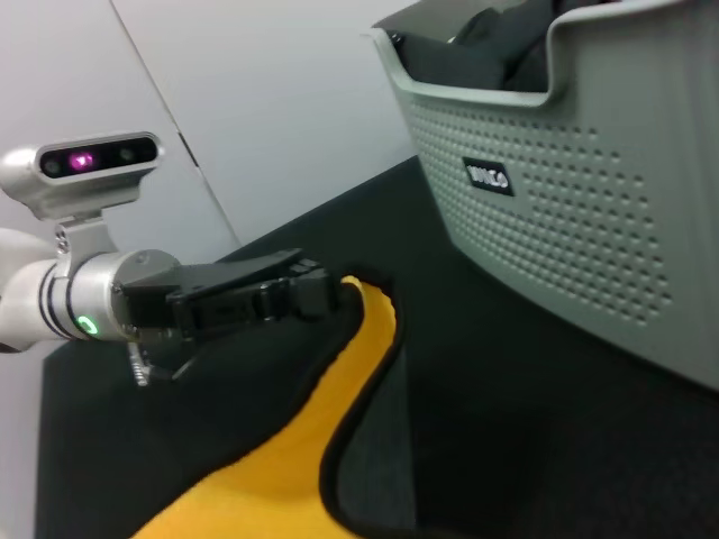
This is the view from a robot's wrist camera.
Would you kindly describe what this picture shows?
A robot arm with a camera mounted on it grips a yellow cloth with black edging, beside a grey plastic basket holding dark fabric.
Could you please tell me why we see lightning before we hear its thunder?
Light travels through air much faster than sound does.
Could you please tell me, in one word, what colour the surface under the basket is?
Black
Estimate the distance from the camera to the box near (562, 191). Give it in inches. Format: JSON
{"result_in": 13.8}
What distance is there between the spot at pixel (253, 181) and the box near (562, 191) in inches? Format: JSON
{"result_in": 20.2}
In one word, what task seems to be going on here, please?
Folding
